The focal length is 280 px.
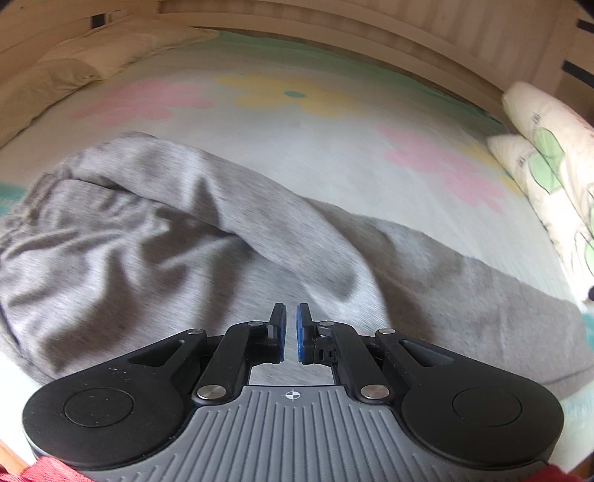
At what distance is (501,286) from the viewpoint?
28.9 cm

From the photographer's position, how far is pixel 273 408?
5.7 cm

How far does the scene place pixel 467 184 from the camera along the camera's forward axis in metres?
0.457

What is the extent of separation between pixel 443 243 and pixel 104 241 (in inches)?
15.03

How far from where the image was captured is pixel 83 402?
0.048 meters

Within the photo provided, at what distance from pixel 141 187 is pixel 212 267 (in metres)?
0.111

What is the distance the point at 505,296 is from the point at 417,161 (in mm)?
295

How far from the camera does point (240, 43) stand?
2.791ft

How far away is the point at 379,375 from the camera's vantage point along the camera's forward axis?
67mm

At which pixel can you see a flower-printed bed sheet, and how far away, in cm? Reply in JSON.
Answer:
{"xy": [304, 122], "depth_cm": 46.8}

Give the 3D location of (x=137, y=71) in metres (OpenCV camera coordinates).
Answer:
(-0.437, -0.513, 0.570)

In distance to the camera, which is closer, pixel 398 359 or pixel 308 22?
pixel 398 359

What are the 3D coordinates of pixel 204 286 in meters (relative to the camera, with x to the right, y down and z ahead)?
(-0.068, 0.027, 0.207)

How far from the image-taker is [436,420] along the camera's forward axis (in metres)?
0.048

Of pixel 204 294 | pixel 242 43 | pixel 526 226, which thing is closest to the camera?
pixel 204 294

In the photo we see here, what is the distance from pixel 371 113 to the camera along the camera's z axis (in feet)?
1.867

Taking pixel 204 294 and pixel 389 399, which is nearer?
pixel 389 399

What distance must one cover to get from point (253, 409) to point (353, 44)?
4.210 ft
